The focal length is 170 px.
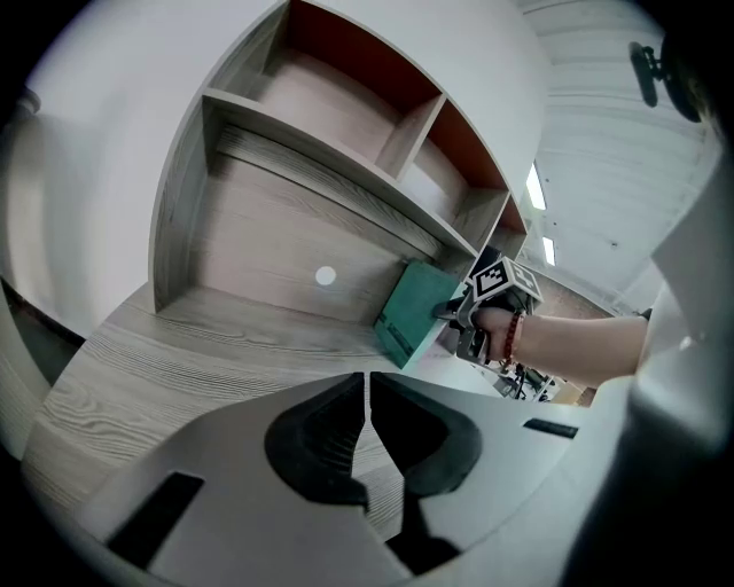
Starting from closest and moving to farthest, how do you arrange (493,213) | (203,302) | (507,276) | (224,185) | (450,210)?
(507,276) < (224,185) < (203,302) < (493,213) < (450,210)

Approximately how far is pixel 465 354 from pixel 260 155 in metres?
0.473

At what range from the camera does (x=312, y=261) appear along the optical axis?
0.387 m

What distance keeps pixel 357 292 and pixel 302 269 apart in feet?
0.532

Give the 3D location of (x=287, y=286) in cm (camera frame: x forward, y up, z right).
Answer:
(38.7, 1.0, -18.1)

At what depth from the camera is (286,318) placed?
0.374 meters

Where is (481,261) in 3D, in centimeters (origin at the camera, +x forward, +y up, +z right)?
(45.9, 8.5, 35.2)

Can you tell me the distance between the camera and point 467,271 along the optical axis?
0.419m

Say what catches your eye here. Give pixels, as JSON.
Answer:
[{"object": "grey wood-grain desk", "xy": [171, 354]}]

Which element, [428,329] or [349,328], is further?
[349,328]

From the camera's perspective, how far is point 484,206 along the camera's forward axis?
404mm

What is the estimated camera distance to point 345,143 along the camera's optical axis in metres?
0.291

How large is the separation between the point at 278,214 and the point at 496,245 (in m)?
0.741

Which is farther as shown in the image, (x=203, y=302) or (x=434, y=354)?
(x=434, y=354)

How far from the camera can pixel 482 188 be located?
0.417 metres

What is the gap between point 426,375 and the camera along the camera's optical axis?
1.386 feet

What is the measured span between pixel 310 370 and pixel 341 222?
1.010 ft

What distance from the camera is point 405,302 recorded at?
45.8cm
